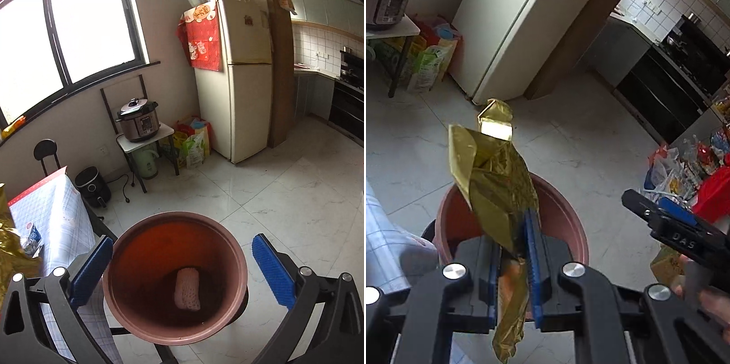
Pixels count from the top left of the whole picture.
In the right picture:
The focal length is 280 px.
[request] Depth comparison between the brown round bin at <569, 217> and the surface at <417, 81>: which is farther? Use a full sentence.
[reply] In terms of distance to the camera, between the brown round bin at <569, 217> and the surface at <417, 81> the larger belongs to the surface at <417, 81>.
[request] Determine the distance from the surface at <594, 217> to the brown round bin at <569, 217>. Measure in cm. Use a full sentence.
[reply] As the crow flies, the surface at <594, 217> to the brown round bin at <569, 217> is 120.6 cm.
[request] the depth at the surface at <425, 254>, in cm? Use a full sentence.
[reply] Along the camera's viewing axis, the surface at <425, 254> is 30.3 cm out.
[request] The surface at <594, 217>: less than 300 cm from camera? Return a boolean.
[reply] true
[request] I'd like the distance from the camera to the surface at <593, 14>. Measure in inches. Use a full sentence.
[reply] In camera coordinates, the surface at <593, 14> has a depth of 60.8 in.
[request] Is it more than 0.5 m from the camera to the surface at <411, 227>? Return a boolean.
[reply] true
